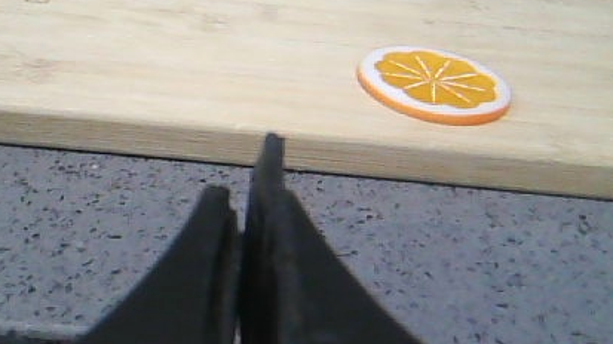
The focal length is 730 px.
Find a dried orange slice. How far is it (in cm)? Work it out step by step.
Location: (429, 85)
Opposite edges: (356, 72), (510, 98)
Span in the image = √((510 − 356)² + (98 − 72)²) = 156 px
Physical span ≈ 5.8 cm
Distance from the camera = focal length × physical span / span in the image = 730 × 5.8 / 156 = 27.1 cm
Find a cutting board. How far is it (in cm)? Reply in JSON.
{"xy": [140, 33], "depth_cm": 30.5}
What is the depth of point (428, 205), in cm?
24.6
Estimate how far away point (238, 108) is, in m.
0.260
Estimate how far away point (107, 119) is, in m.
0.249
